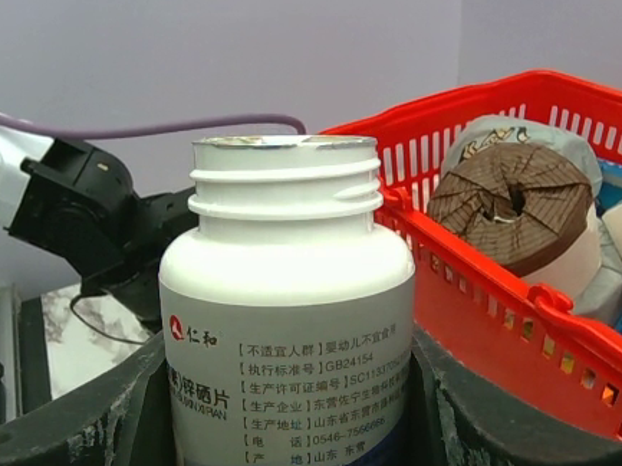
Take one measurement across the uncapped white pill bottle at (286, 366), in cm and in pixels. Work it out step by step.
Actual size ≈ 4.6 cm
Opposite edges: (168, 366), (408, 366)
Size in pixels = 408 − 168 = 240 px
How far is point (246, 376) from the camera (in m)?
0.10
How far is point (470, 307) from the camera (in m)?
0.42
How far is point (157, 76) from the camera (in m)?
0.73
